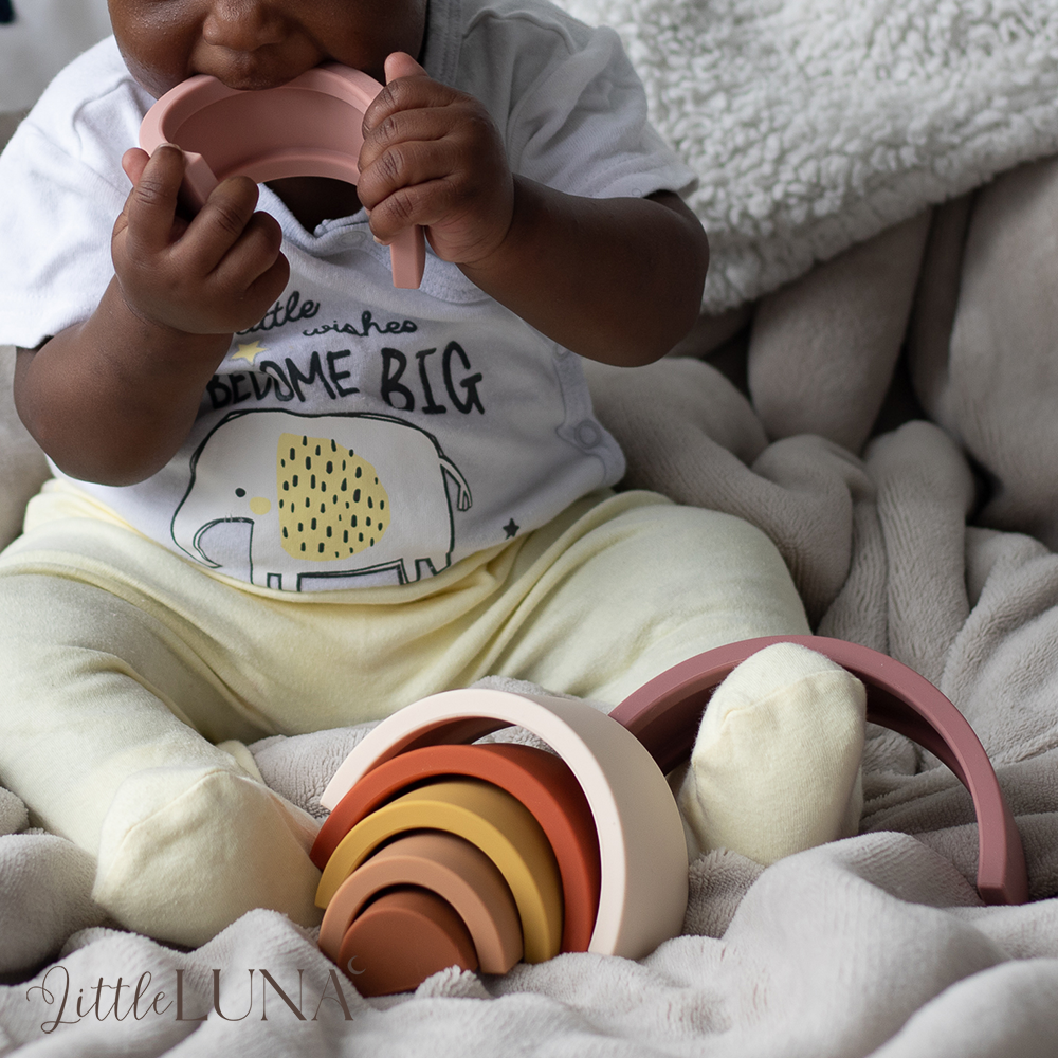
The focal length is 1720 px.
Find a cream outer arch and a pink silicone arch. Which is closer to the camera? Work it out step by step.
Cream outer arch: at (593, 764), depth ~ 44.5 cm
Pink silicone arch: at (886, 706), depth ~ 50.2 cm
Compare the depths: 44.5 < 50.2
Closer to the camera: cream outer arch
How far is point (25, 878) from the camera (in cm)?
44.3
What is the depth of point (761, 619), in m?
0.563
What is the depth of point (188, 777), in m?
0.451
